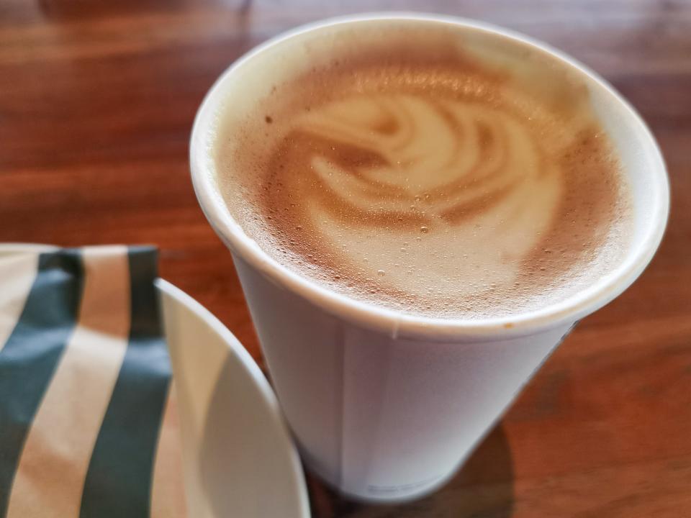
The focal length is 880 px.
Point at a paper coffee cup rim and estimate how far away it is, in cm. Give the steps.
Position in the image: (423, 321)
Edge pixels: (193, 174), (653, 253)
Apparent span = sqrt((653 - 193)^2 + (253 - 174)^2) = 467 px
Real span ≈ 8.8 cm
Depth = focal length * real span / apparent span = 880 * 8.8 / 467 = 16.6 cm
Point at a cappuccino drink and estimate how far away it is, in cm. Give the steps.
Position in the image: (420, 229)
Edge pixels: (337, 488), (481, 24)
Apparent span = sqrt((481 - 337)^2 + (488 - 24)^2) = 486 px
Real span ≈ 11.1 cm
Depth = focal length * real span / apparent span = 880 * 11.1 / 486 = 20.1 cm
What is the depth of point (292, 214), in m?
0.199
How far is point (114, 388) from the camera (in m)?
0.214
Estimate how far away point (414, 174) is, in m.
0.212
